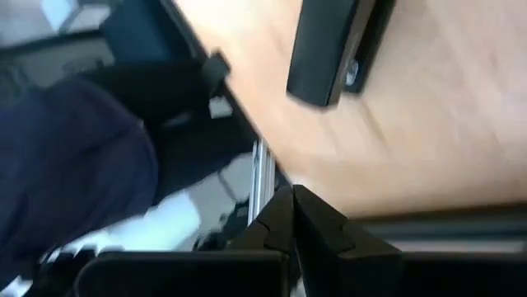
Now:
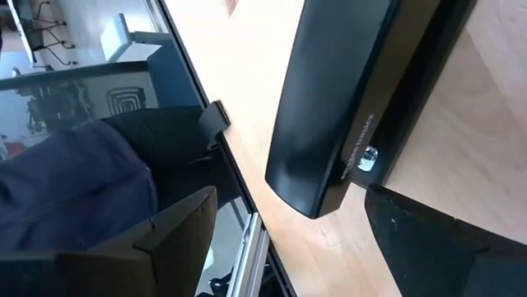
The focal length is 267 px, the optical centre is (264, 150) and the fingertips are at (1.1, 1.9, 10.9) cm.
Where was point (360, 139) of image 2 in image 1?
[351, 52]
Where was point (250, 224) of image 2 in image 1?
[258, 151]
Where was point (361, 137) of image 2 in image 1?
[351, 48]
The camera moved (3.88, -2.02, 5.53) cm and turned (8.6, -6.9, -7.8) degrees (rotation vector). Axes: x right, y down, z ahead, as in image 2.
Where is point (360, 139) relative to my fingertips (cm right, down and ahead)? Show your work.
Same point in image 1: (351, 52)
Lens distortion: small
Without the rotation = (351, 52) rotated by (-8.6, 6.9, 7.8) degrees = (394, 106)
Disparity in x = 394 − 360 = 34 px
Pixels from centre = 394 − 264 = 130 px
Depth = (focal length × move right − pixels from centre × move ahead) ÷ disparity = (267 × 3.88 − 130 × 5.53) ÷ 34 = (1035.96 − 718.9) ÷ 34 = 317.06 ÷ 34 = 9.3 cm
Right of the camera = (x − centre x) × depth ÷ focal length = (360 − 264) × 9.3 ÷ 267 = 3.3 cm
Down from the camera = (y − centre y) × depth ÷ focal length = (139 − 150) × 9.3 ÷ 267 = -0.4 cm
Offset = (right, down, depth) − fingertips = (3.3, -0.4, 9.3) − (1.1, 1.9, 10.9) = (2.2, -2.3, -1.6) cm
Between the fingers? no
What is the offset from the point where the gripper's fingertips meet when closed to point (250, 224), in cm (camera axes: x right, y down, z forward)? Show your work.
Same point in image 1: (258, 151)
Lens distortion: small
Without the rotation = (258, 151) rotated by (-8.6, 6.9, 7.8) degrees = (287, 193)
Disparity in x = 287 − 250 = 37 px
Pixels from centre = 287 − 264 = 23 px
Depth = (focal length × move right − pixels from centre × move ahead) ÷ disparity = (267 × 3.88 − 23 × 5.53) ÷ 37 = (1035.96 − 127.19) ÷ 37 = 908.77 ÷ 37 = 24.6 cm
Right of the camera = (x − centre x) × depth ÷ focal length = (250 − 264) × 24.6 ÷ 267 = -1.3 cm
Down from the camera = (y − centre y) × depth ÷ focal length = (224 − 150) × 24.6 ÷ 267 = 6.8 cm
Offset = (right, down, depth) − fingertips = (-1.3, 6.8, 24.6) − (1.1, 1.9, 10.9) = (-2.4, 4.9, 13.7) cm
Between the fingers? no
